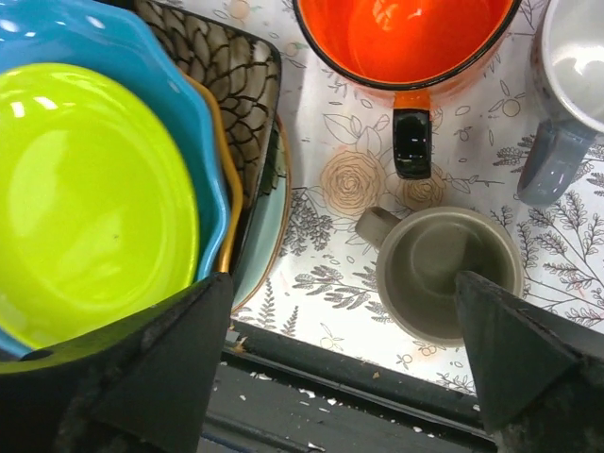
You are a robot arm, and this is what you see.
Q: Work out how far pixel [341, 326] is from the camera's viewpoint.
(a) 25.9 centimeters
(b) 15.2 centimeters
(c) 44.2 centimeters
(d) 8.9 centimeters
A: a
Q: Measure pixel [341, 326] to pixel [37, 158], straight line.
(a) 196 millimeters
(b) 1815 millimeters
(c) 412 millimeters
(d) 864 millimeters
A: a
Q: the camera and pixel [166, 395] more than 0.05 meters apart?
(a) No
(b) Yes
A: b
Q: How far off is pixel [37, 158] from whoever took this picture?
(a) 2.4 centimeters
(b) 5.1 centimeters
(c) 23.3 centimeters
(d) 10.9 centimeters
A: c
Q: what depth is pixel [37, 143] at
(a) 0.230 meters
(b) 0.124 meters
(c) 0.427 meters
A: a
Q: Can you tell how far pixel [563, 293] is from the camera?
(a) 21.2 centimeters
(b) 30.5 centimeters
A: a
